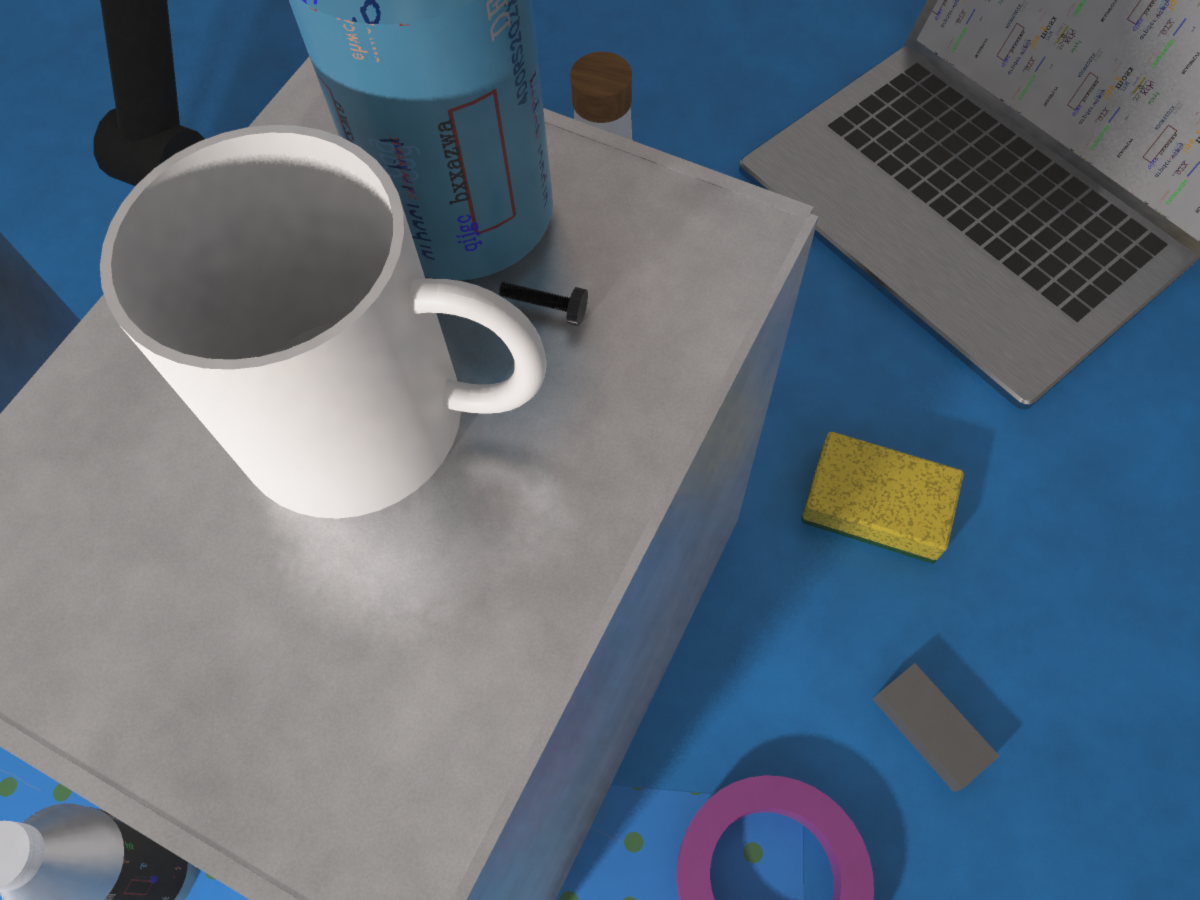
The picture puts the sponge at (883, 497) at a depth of 67cm.
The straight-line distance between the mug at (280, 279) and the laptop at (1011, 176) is 67cm.
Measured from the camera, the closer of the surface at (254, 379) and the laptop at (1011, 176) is the surface at (254, 379).
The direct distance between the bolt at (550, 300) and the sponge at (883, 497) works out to 37cm.
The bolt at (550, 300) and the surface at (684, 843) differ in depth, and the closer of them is the bolt at (550, 300).
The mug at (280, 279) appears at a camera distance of 34cm.
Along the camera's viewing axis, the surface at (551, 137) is 42cm out.
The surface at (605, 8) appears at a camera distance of 92cm.
